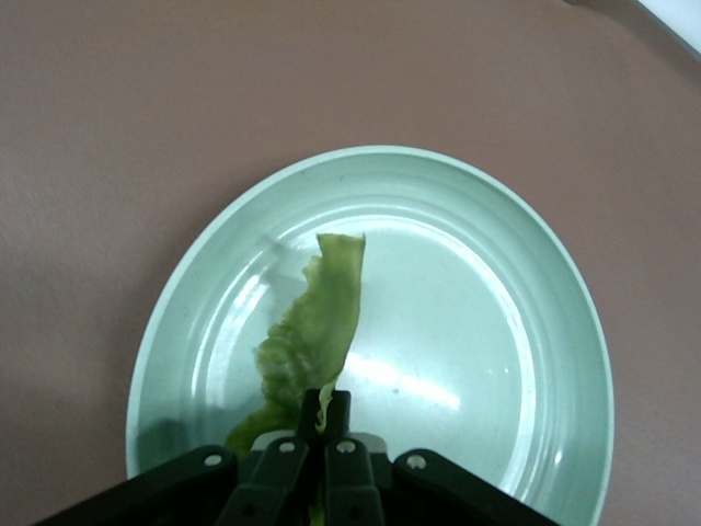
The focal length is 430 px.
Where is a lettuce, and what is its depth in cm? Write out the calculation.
Location: (302, 353)
Edge pixels: (267, 336), (344, 362)
Size in pixels = sqrt((344 - 267)^2 + (362 - 336)^2) = 81 px
Actual size ≈ 3.1 cm
Depth = focal length * actual size / size in pixels = 430 * 3.1 / 81 = 16.5 cm
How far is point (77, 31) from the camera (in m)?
0.159
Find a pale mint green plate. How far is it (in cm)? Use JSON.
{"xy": [478, 362], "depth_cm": 19.7}
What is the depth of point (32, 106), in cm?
15.0
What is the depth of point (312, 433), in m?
0.129
